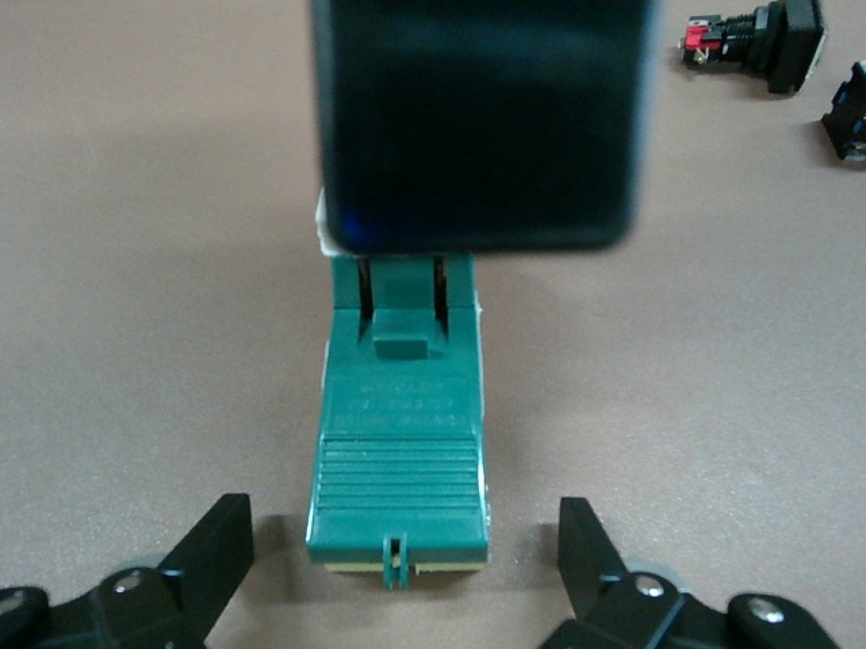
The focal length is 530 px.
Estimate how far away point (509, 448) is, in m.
0.16
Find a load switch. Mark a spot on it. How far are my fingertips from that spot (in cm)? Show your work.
Where the fingertips would meet: pixel (404, 528), depth ~ 16.4 cm
Load switch: pixel (399, 446), depth ~ 13.3 cm
Ahead = object depth - fingertip depth = 13.3 - 16.4 = -3.1 cm
Right of the fingertips ~ 0.1 cm
Down from the fingertips ~ -3.3 cm
Distance = sqrt(ahead**2 + right**2 + down**2) = sqrt((-3.1)**2 + 0.1**2 + (-3.3)**2) = 4.5 cm
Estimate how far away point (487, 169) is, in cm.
7.5
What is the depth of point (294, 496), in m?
0.16
